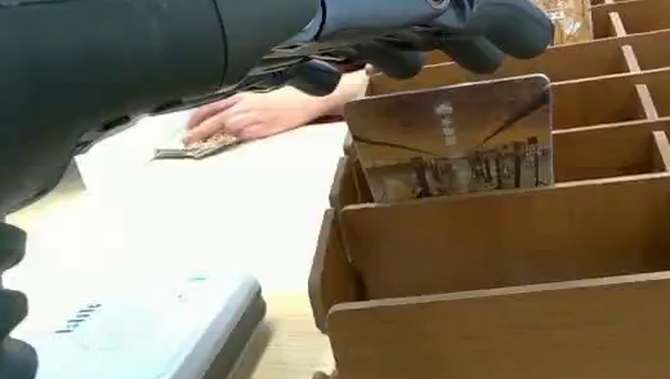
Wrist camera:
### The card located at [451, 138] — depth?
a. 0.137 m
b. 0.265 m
a.

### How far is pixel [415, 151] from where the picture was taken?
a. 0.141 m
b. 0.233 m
a.

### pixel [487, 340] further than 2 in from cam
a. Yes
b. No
a.

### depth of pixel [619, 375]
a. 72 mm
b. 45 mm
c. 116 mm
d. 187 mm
c.

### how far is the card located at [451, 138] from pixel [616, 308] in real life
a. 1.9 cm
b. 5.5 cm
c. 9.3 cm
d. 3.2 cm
b.

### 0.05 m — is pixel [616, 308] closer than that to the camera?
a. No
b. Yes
a.

